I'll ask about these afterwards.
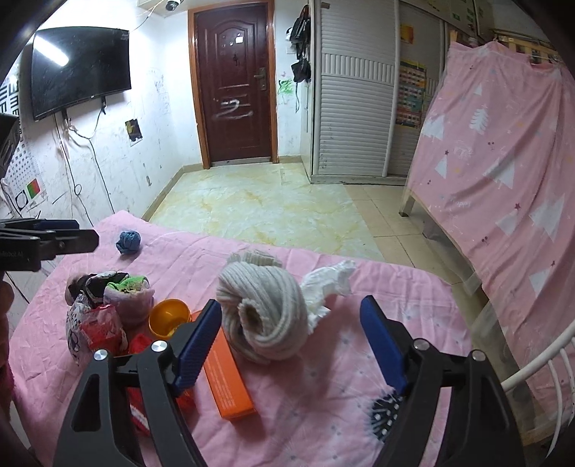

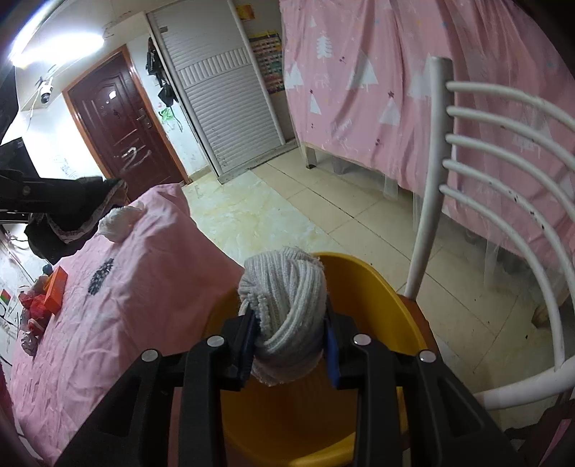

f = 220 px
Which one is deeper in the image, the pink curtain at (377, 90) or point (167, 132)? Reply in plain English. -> Point (167, 132), by depth.
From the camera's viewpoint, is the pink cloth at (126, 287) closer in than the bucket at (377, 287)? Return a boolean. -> true
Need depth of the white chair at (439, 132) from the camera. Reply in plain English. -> 201 millimeters or so.
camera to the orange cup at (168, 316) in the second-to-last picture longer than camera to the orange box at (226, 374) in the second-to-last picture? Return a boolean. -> true
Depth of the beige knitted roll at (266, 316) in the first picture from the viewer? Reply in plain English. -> Roughly 123 millimeters from the viewpoint.
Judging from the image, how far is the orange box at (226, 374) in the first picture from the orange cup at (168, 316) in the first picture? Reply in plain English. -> The distance is about 84 millimeters.
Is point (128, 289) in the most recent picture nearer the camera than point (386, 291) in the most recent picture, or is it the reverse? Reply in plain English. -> Point (128, 289) in the most recent picture is the nearer one.
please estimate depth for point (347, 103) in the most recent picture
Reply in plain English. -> Roughly 1012 millimeters.
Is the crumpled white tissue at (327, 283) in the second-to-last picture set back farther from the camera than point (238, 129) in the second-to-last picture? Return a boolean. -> false
